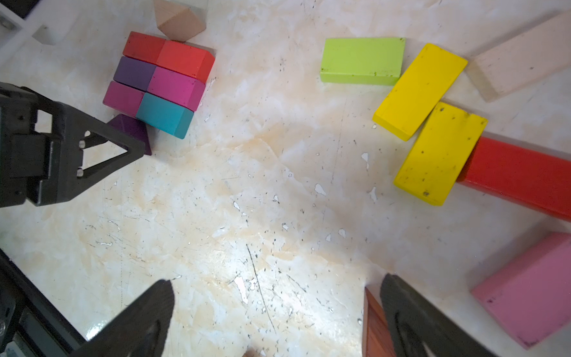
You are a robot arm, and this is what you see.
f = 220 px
The distance of the brown block at (374, 331) from the tan triangle at (178, 21) is about 30 centimeters.
The distance of the surface at (172, 337) from the surface at (146, 13) is about 35 centimeters.
The distance of the surface at (457, 67) from the surface at (30, 309) is about 50 centimeters.
The distance of the surface at (259, 221) from the surface at (375, 276) is about 10 centimeters.
The estimated depth of the brown block at (374, 331) from the camera is 14 centimeters.
For the tan triangle at (178, 21) versus the surface at (375, 276), closer to the camera is the surface at (375, 276).
From the viewpoint of this photo, the surface at (146, 13) is 26 centimeters away.
